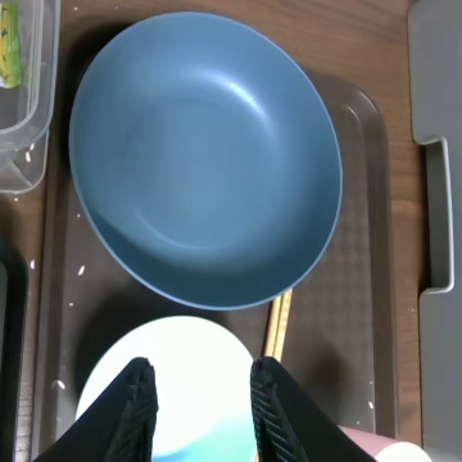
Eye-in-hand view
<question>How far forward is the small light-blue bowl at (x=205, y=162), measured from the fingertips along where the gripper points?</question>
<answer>0.244 metres</answer>
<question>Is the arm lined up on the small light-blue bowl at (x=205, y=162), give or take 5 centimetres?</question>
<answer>Yep</answer>
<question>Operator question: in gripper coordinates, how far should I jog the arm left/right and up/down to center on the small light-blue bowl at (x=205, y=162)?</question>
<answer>Right by 0.005 metres, down by 0.022 metres</answer>
